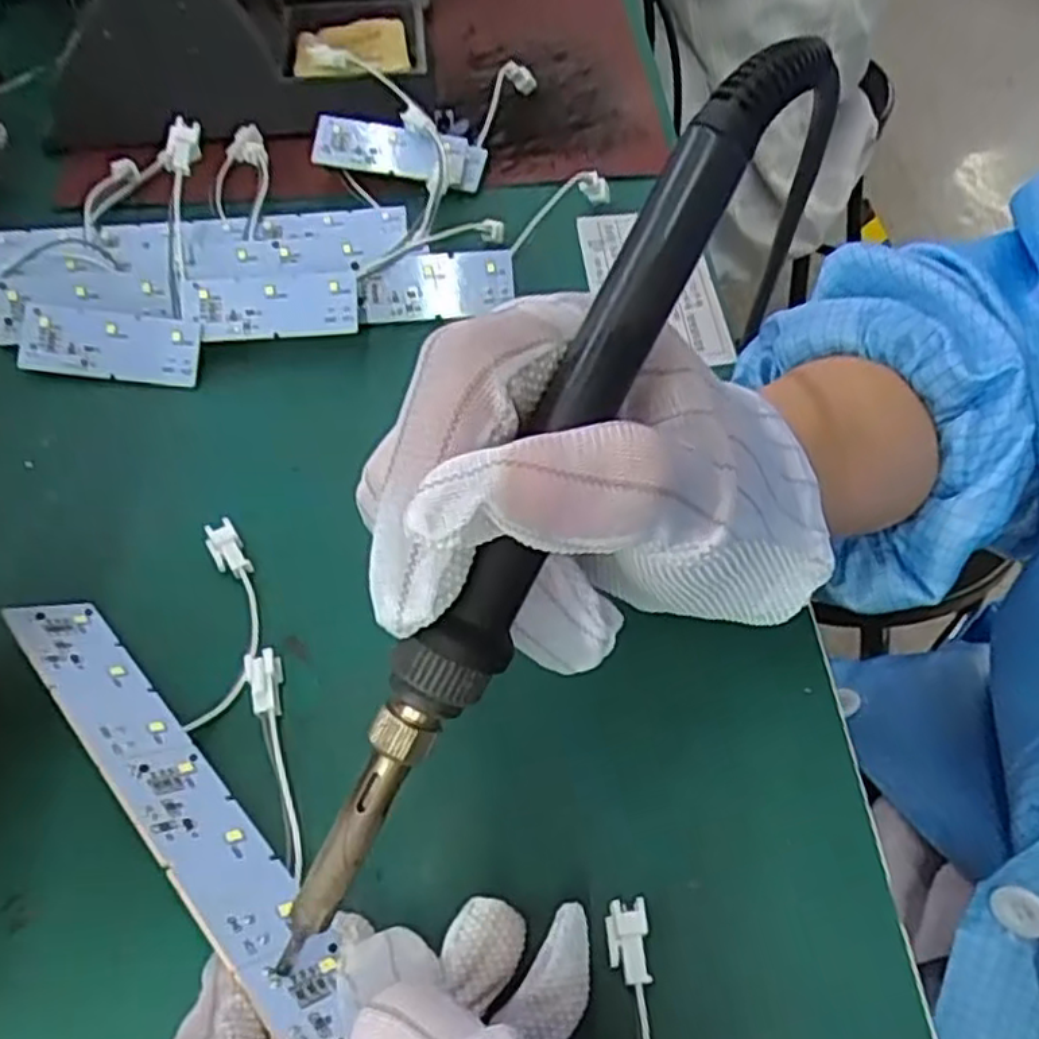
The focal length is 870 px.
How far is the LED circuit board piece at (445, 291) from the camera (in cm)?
33.9
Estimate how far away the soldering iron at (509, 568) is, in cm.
16.6
